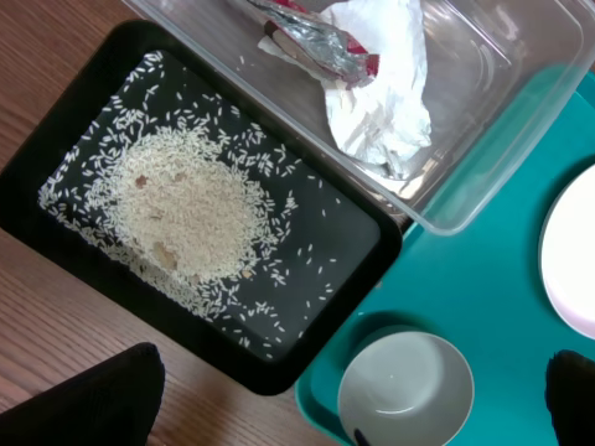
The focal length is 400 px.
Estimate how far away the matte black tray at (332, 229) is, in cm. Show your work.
Physical size ≈ 29.6 cm
Opposite edges: (54, 106), (339, 325)
Apparent size = √((339 - 54)² + (325 - 106)²) = 359 px
Depth = focal length · physical size / apparent size = 400 · 29.6 / 359 = 33.0 cm
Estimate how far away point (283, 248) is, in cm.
35.8
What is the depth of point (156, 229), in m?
0.34
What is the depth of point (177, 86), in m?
0.33
